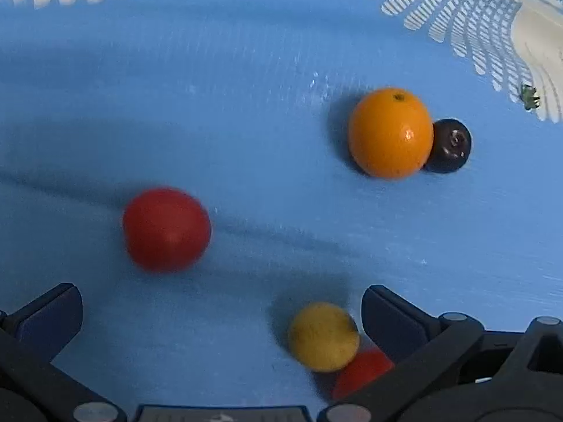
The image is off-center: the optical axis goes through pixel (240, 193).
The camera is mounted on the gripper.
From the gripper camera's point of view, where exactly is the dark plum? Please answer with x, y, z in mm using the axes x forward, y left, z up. 175, -103, 17
